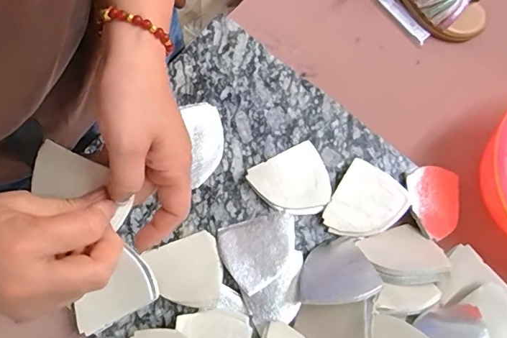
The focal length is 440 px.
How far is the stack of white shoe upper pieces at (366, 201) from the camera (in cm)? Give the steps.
Edge pixels: (379, 168), (340, 235)
Real size ≈ 8.2 cm
Size in pixels = √((379 − 340)² + (235 − 168)²) = 78 px
Depth = focal length × real size ÷ size in pixels = 440 × 8.2 ÷ 78 = 46.3 cm
